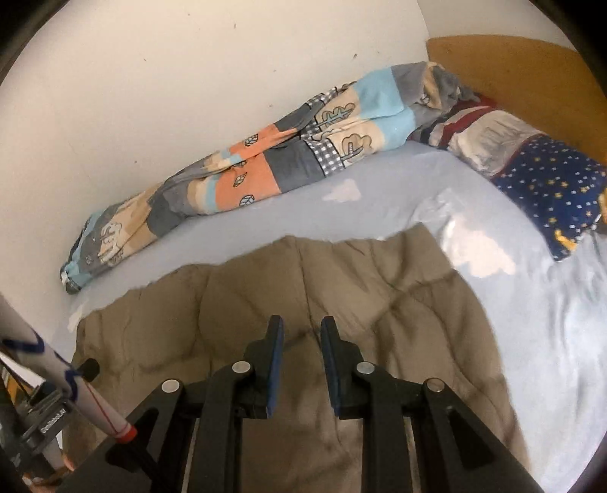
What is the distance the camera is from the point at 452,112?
0.509m

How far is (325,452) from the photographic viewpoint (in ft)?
0.340

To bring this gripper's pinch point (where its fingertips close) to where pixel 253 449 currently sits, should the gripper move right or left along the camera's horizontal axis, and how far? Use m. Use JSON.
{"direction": "left", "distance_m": 0.029}

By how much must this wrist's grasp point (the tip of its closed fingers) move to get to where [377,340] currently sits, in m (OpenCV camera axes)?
(0.055, 0.019, 0.023)

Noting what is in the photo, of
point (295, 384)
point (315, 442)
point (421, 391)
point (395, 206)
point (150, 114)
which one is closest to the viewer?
point (421, 391)

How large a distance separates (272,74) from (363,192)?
75.1 centimetres

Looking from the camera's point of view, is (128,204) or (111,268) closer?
(111,268)

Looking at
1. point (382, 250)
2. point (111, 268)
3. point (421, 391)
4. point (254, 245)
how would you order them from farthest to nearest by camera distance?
1. point (111, 268)
2. point (254, 245)
3. point (382, 250)
4. point (421, 391)

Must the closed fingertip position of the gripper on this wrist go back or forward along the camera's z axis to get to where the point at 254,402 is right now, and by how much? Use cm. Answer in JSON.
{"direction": "back", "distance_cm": 6.6}

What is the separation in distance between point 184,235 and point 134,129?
0.765m

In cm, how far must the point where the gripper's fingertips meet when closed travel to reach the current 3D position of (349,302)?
5.8

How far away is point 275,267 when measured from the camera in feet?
0.627

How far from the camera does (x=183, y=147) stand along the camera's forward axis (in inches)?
36.11

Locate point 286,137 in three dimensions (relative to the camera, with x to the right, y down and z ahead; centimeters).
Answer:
(-3.6, -37.0, 62.8)

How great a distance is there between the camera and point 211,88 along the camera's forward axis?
760mm

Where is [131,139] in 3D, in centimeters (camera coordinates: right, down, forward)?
(-83.6, -60.9, 82.1)

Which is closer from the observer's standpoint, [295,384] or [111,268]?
[295,384]

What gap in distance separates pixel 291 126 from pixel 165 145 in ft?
2.262

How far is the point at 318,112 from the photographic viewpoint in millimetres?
602

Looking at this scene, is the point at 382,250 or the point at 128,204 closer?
the point at 382,250

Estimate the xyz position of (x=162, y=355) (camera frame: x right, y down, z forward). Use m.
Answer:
(-0.112, 0.077, 0.158)

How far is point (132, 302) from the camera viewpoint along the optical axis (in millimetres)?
187

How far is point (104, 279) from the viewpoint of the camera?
25.05 inches

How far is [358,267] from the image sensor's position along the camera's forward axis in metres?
0.187

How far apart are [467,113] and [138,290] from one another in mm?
876

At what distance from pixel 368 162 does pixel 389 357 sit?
0.560 metres

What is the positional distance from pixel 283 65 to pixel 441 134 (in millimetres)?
707
